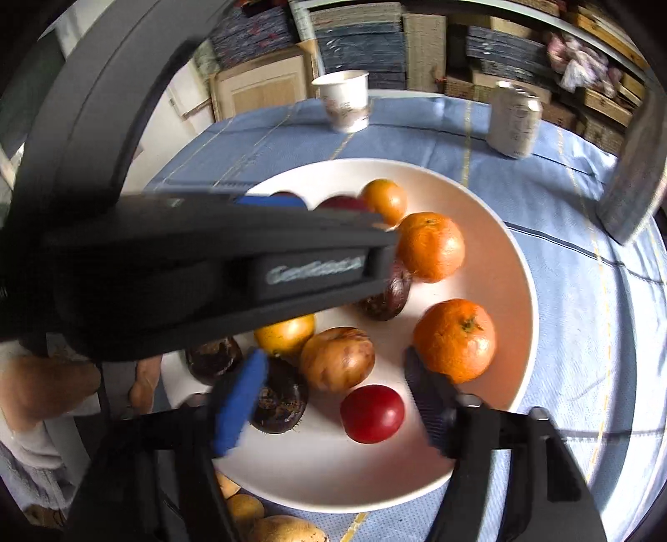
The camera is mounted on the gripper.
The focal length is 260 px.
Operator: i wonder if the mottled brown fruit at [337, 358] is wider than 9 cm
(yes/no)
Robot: No
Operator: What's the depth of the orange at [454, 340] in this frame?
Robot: 10.9 cm
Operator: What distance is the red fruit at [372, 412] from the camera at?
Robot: 10.7 cm
